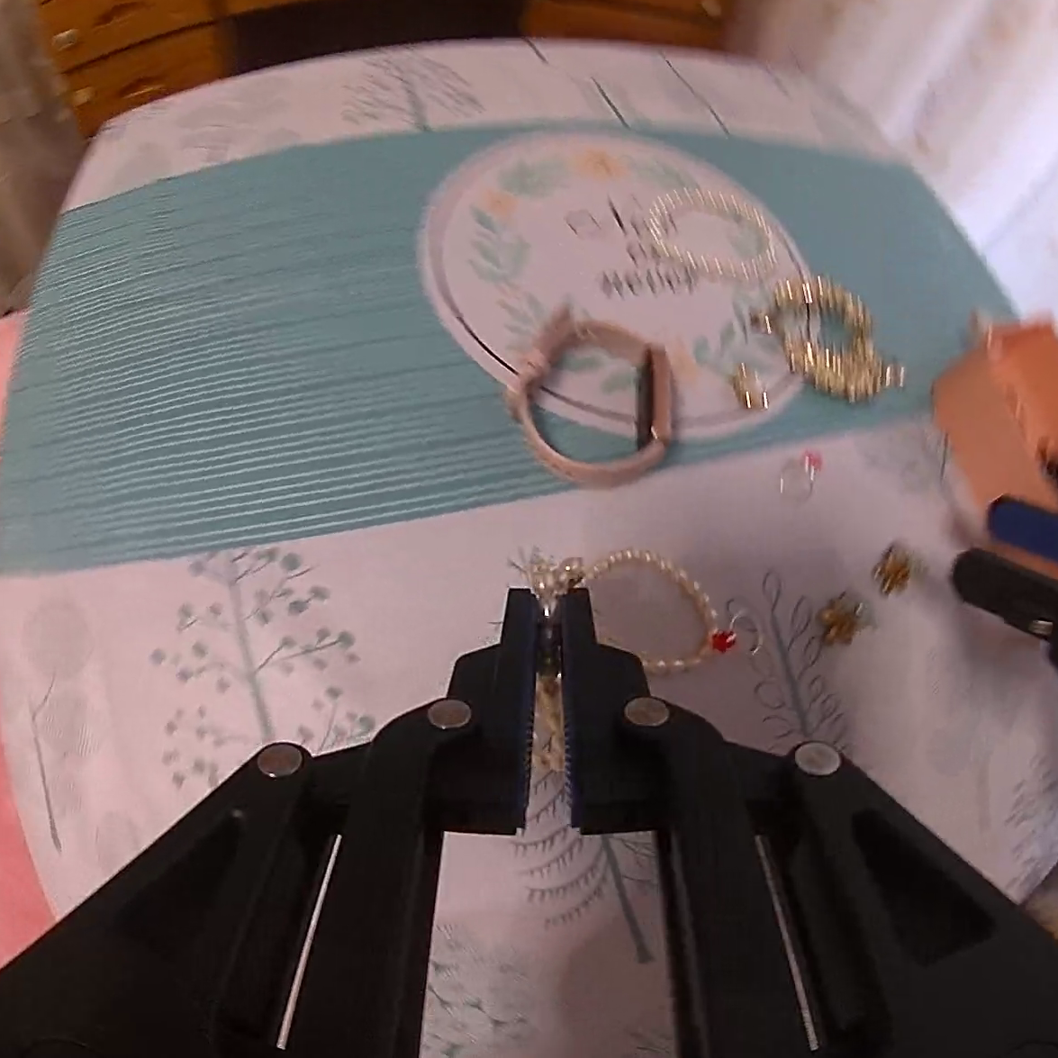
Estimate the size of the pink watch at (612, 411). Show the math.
Real size ≈ 6.2 cm
Edge pixels: (518, 370), (670, 437)
Size in the image = √((670 − 518)² + (437 − 370)²) = 166 px
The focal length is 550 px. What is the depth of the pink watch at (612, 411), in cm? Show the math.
Distance = focal length × real size / size in the image = 550 × 6.2 / 166 = 20.5 cm
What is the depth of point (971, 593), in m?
0.138
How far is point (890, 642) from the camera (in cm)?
19.5
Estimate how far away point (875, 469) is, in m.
0.228
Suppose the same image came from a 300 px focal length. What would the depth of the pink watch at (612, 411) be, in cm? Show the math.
Distance = focal length × real size / size in the image = 300 × 6.2 / 166 = 11.2 cm
